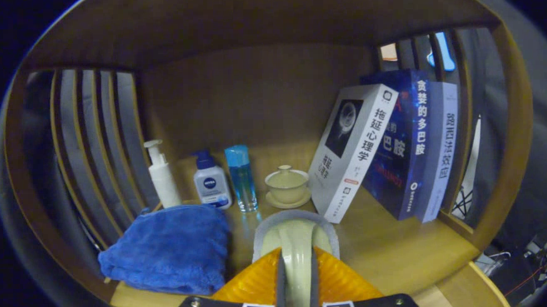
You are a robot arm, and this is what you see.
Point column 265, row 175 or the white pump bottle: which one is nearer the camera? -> Closer: the white pump bottle
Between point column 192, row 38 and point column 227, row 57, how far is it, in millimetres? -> roughly 107 millimetres
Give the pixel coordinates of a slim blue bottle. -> column 241, row 178
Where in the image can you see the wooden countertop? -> column 393, row 251
